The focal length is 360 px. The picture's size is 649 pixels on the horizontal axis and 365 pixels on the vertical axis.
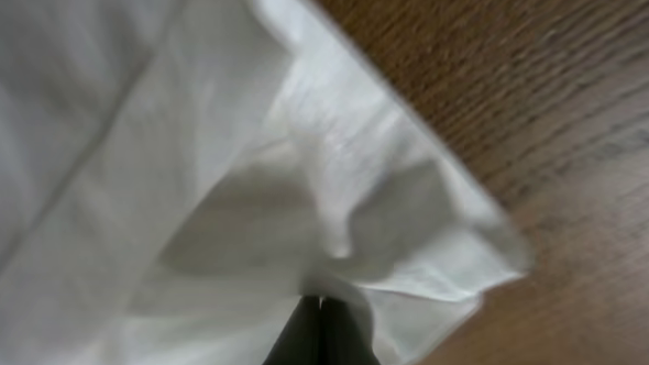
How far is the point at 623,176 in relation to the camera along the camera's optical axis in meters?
0.08

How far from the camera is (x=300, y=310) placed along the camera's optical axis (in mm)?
81

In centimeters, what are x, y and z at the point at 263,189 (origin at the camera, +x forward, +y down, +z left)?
(10.4, 0.2, 1.8)

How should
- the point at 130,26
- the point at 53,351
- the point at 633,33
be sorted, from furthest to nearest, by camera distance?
1. the point at 53,351
2. the point at 130,26
3. the point at 633,33

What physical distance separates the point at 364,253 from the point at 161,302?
0.254 feet

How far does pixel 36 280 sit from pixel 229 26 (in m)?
0.12

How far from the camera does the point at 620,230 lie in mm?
87

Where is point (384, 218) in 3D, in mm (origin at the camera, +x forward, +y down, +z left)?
(99, 10, -16)

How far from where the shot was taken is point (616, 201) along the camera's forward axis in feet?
0.28

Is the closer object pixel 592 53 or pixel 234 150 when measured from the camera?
pixel 592 53

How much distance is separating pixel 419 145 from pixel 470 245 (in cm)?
3.0

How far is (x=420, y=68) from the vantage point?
0.09 meters

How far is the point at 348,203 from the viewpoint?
0.329ft

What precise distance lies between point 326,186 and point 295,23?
0.04 m

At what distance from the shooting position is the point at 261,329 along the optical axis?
122mm

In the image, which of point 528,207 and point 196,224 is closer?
point 528,207

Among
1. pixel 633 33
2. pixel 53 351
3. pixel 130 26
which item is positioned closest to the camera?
pixel 633 33

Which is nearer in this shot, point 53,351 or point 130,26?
point 130,26

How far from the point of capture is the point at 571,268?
92mm

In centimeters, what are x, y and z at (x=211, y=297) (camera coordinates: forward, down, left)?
(12.1, 3.9, 3.8)

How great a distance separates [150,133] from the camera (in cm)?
10.5

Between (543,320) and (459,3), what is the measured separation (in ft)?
0.28
